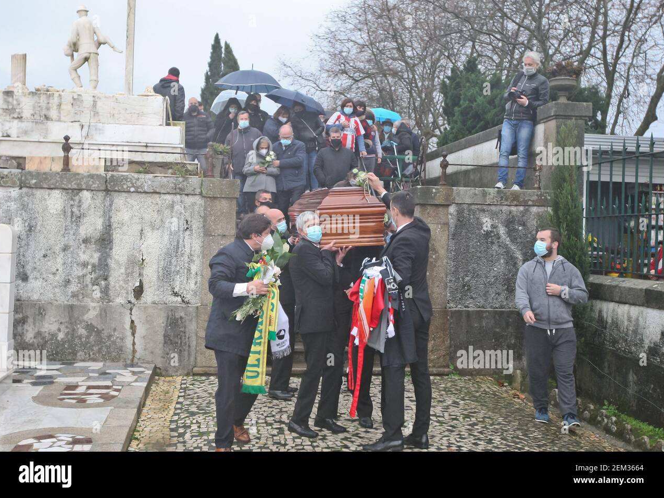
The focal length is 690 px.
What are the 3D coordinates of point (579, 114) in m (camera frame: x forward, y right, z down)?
(9.00, 3.23, -1.76)

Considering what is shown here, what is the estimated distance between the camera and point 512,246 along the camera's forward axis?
907cm

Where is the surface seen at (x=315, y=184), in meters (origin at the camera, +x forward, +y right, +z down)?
(10.84, -0.25, -1.02)

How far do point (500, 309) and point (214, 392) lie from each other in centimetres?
382

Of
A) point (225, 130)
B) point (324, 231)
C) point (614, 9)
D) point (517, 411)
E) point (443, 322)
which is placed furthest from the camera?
point (614, 9)

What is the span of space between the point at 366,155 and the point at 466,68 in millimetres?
8204

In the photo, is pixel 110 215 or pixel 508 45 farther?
pixel 508 45

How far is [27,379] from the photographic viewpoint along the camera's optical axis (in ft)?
24.5

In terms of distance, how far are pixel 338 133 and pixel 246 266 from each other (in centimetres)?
505

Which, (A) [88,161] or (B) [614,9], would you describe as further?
(B) [614,9]

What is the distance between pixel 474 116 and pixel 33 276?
10467 millimetres

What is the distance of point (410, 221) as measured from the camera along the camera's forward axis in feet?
19.1

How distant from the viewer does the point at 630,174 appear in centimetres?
1061

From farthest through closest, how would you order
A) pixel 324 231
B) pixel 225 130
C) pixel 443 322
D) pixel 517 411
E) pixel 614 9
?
pixel 614 9 → pixel 225 130 → pixel 443 322 → pixel 517 411 → pixel 324 231

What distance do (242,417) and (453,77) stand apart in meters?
13.9

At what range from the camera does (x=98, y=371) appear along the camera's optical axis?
797 cm

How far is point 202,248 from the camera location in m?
8.66

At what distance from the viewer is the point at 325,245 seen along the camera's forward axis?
241 inches

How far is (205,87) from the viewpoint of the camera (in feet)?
134

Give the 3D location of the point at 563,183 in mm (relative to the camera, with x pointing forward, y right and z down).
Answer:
(8214, 2754, -785)

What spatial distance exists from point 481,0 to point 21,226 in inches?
646

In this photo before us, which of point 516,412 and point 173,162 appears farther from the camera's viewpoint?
point 173,162

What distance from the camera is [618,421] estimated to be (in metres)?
6.74
